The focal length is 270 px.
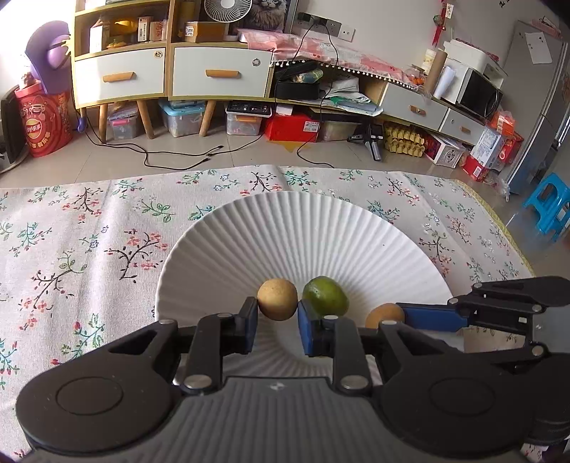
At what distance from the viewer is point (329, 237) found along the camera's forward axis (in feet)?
0.727

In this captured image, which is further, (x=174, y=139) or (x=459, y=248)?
(x=174, y=139)

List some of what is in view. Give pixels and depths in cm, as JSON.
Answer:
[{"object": "small tan fruit", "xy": [278, 298], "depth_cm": 14.7}, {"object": "white ribbed plate", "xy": [249, 228], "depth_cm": 20.1}]

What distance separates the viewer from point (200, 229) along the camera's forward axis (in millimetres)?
178

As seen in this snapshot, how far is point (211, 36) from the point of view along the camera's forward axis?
2.338 ft

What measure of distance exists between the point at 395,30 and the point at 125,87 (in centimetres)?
135.0

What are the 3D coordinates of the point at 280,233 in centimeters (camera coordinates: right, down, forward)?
(0.3, -0.8, 21.1)

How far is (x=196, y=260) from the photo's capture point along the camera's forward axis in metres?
0.165

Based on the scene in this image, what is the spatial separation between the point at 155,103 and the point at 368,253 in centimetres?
106.8

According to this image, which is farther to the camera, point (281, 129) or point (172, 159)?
point (281, 129)

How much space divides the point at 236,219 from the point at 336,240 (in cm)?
8.5

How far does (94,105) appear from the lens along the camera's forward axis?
0.738m

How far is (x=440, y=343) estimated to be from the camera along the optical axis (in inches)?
2.90

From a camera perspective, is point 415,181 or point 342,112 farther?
point 342,112

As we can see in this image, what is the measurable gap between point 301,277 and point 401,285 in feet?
0.273

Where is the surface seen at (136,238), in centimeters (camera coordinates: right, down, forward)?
(-12.1, -0.5, 20.7)

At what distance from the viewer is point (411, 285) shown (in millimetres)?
196

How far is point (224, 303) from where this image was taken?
16.3cm
